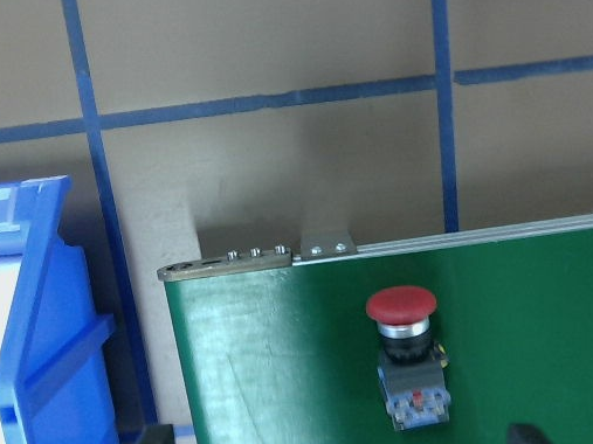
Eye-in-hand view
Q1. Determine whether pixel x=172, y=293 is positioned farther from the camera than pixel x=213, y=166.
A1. No.

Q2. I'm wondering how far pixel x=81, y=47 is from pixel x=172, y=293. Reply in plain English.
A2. In the real scene, pixel x=172, y=293 and pixel x=81, y=47 are separated by 7.0in, point to point.

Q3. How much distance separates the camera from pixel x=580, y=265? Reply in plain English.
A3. By my estimate, pixel x=580, y=265 is 12.4in from the camera.

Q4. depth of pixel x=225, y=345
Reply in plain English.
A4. Measured from the camera, pixel x=225, y=345 is 13.0in away.

